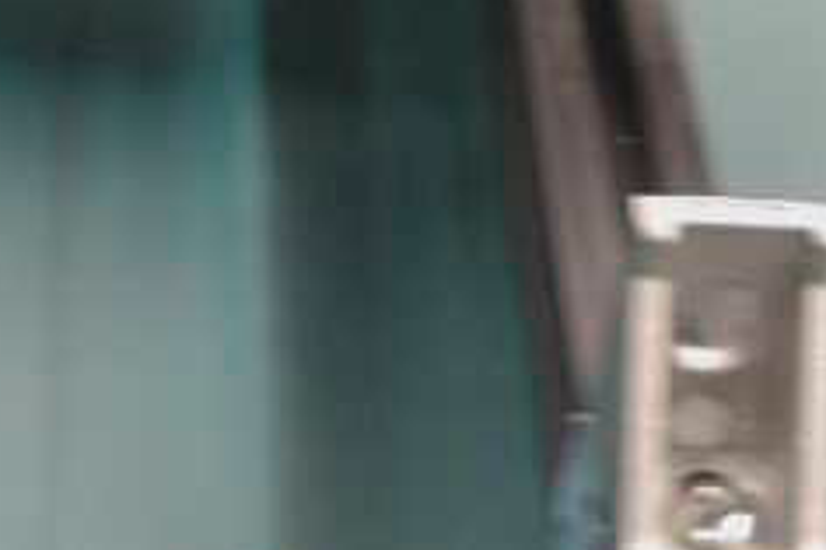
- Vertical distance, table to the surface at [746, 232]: 6.2 cm
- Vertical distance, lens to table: 17.9 cm
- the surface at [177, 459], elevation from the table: 0.0 cm
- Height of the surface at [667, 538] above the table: 3.9 cm
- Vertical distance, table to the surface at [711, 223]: 6.3 cm
